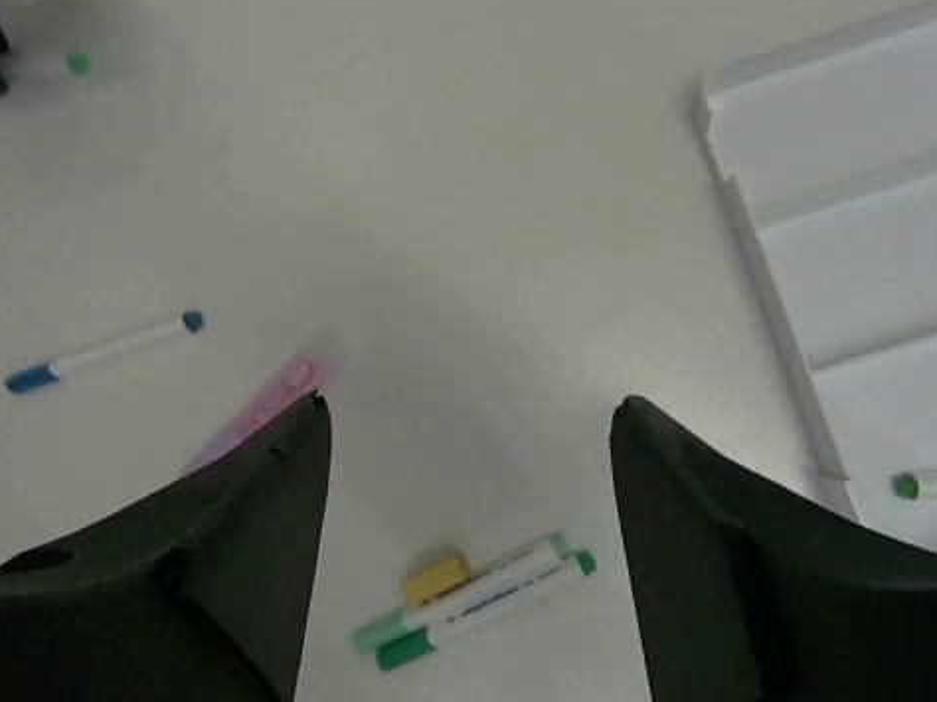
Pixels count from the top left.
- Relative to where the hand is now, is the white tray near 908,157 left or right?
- Right.
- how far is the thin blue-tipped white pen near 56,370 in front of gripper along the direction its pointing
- 7.3in.
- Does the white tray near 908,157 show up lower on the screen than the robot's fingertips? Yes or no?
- No.
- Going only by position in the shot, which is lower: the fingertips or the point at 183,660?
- The point at 183,660.
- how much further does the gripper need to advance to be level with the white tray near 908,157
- 9.3in.
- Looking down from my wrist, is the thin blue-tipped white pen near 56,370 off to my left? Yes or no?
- Yes.
